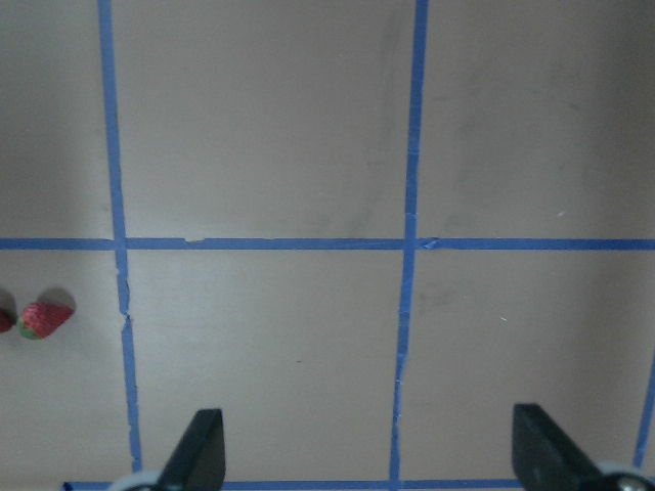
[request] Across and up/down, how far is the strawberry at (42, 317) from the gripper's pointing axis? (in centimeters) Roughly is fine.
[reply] 25cm to the left, then 2cm down.
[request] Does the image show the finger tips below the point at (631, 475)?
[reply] No.
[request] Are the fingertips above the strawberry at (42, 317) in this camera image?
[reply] No.
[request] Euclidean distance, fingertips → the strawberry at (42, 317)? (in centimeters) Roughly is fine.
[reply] Roughly 33cm.
